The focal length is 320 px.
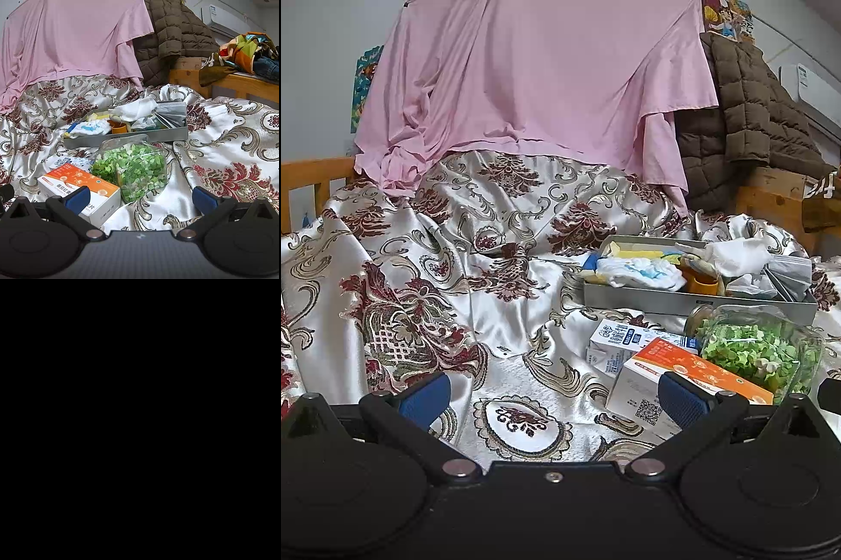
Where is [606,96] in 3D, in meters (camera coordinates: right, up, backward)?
(0.175, 0.709, -1.092)

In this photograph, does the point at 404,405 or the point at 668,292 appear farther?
the point at 668,292

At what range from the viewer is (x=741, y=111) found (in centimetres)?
74.0

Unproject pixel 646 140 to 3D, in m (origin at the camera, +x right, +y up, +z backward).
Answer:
(0.264, 0.434, -0.909)

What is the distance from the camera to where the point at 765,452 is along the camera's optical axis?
0.180 ft

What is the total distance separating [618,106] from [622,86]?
0.276 ft

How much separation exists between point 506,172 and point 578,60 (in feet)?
2.127

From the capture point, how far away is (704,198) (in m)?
0.898

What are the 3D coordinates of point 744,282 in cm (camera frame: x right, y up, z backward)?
(26.0, 0.0, -40.4)

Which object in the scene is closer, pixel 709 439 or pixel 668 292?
pixel 709 439

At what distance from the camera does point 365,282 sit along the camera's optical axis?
24.6cm

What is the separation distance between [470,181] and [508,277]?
16.81 inches

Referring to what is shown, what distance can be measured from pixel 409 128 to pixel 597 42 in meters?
0.790

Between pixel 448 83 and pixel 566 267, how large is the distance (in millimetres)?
891

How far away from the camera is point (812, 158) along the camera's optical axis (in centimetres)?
77.3

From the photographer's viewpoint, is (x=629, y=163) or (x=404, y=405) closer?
(x=404, y=405)

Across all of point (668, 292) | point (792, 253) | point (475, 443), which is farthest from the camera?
point (792, 253)

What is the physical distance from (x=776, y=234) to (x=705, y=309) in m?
0.460

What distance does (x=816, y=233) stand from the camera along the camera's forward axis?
0.576 meters

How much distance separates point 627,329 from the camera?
0.350 meters

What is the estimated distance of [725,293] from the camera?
16.90 inches

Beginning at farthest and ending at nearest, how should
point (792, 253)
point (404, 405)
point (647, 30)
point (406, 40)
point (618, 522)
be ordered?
1. point (647, 30)
2. point (406, 40)
3. point (792, 253)
4. point (404, 405)
5. point (618, 522)

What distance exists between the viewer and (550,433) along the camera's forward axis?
0.631 feet
